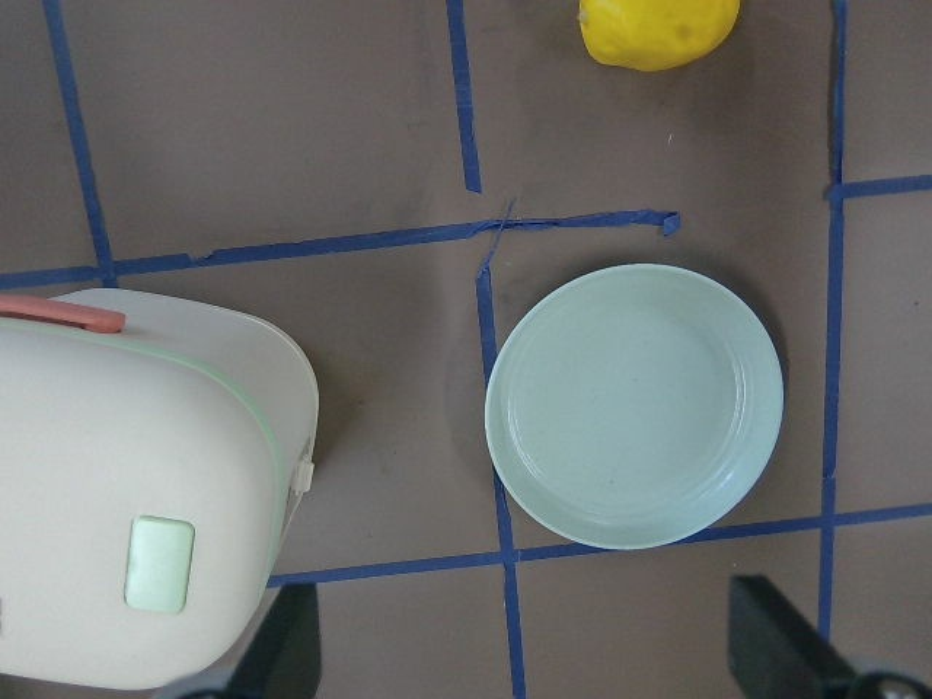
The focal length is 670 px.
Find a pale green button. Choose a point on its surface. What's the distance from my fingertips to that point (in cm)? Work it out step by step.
Where the fingertips would meet: pixel (520, 598), depth ≈ 16.0 cm
Pale green button: pixel (160, 542), depth ≈ 28.7 cm
Forward = object depth - fingertip depth = 28.7 - 16.0 = 12.7 cm
Right of the fingertips ≈ -14.5 cm
Down from the fingertips ≈ 2.4 cm
Straight-line distance = sqrt(forward^2 + right^2 + down^2) = sqrt(12.7^2 + (-14.5)^2 + 2.4^2) = 19.4 cm
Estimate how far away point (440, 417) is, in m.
0.472
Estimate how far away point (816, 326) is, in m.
0.466
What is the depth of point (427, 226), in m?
0.442
